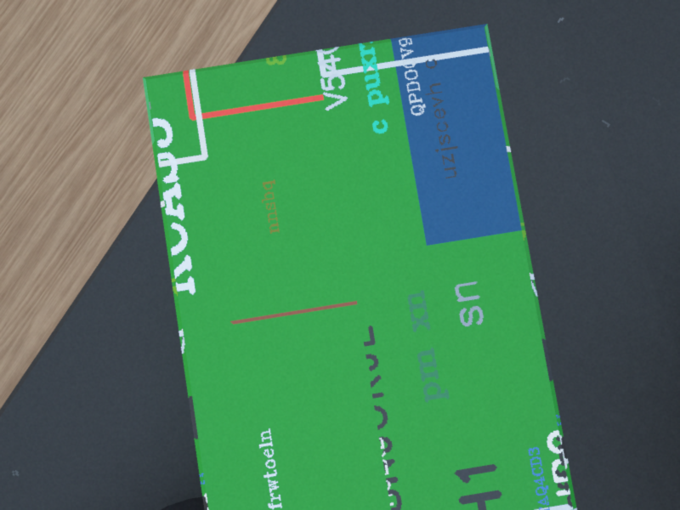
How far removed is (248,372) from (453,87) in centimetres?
6.2

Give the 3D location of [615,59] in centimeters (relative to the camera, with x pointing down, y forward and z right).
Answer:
(-6.6, 34.8, 9.4)

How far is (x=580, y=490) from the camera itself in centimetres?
33.1

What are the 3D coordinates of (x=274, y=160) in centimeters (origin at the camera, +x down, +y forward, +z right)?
(-1.7, 18.0, -1.2)

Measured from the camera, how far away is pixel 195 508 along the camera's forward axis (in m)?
0.298

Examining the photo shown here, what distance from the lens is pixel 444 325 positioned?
0.177 m

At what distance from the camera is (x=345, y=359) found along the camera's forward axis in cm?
17.6

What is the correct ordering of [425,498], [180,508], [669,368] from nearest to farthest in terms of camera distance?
1. [425,498]
2. [180,508]
3. [669,368]

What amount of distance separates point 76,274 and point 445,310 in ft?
3.430

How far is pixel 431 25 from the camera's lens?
34.9 centimetres

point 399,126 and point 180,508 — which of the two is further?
point 180,508

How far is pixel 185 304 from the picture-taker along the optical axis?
0.582 feet

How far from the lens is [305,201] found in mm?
180

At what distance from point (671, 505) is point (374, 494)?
191 mm

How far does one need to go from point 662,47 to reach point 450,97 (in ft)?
0.636

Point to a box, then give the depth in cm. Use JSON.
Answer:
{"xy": [356, 281], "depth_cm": 17.8}

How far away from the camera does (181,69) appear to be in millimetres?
1201

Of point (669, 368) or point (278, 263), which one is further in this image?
point (669, 368)
